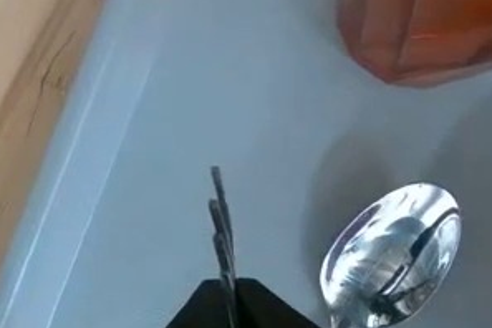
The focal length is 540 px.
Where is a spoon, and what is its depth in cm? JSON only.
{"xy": [388, 260], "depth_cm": 21.1}
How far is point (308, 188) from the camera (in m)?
0.21
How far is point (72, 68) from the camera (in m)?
0.22
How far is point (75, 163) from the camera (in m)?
0.22
